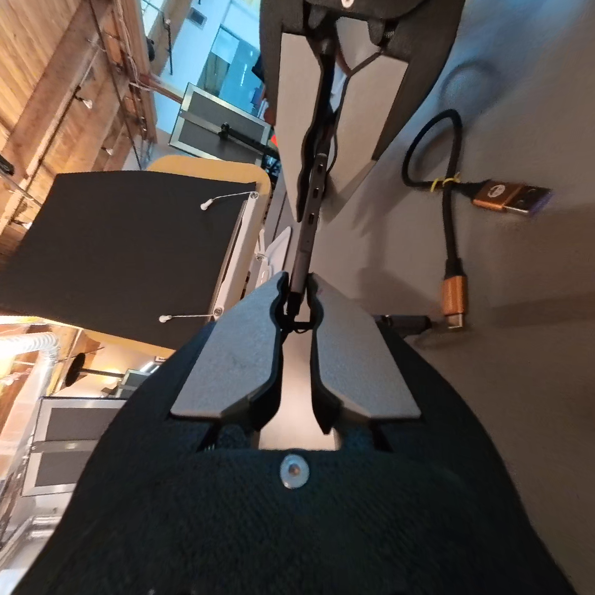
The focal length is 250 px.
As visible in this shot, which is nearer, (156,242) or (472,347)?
(472,347)

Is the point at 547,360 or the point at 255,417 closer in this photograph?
the point at 255,417

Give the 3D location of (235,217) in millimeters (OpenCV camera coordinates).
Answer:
(-98, -128, 398)

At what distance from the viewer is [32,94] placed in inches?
126.52

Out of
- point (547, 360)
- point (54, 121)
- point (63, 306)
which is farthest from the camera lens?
point (54, 121)

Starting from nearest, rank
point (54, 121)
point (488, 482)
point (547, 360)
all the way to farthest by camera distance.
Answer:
point (488, 482) → point (547, 360) → point (54, 121)

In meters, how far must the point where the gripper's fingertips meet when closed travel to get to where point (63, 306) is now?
0.44

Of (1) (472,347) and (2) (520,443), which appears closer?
(2) (520,443)

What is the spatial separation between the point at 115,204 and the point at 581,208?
572 mm

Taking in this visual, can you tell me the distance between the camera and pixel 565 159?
0.11 m

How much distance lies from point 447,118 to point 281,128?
131mm

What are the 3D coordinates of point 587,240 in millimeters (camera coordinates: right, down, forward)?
(113, -22, 97)

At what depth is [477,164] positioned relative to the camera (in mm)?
151

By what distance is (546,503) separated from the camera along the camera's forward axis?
0.283ft

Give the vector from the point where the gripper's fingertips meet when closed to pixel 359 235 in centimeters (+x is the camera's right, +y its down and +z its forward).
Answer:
(6.2, -4.7, 9.7)

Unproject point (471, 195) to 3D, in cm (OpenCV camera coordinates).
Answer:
(9.9, -5.8, 14.2)

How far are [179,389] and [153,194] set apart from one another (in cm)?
47.0

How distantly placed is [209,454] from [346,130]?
0.16 m

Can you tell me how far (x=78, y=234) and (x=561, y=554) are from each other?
62.8 centimetres

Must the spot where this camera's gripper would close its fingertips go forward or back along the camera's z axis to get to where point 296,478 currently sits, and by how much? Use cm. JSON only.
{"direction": "back", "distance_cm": 9.9}

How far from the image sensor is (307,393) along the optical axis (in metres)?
0.25

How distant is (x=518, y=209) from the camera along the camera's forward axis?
117 mm

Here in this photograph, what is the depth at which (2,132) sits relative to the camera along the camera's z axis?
297.1cm

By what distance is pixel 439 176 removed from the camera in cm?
17.5

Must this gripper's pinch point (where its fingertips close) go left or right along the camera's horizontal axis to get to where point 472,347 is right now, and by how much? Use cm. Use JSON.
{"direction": "right", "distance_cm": 8.7}

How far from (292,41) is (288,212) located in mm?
420

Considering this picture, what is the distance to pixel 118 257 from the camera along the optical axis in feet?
1.34
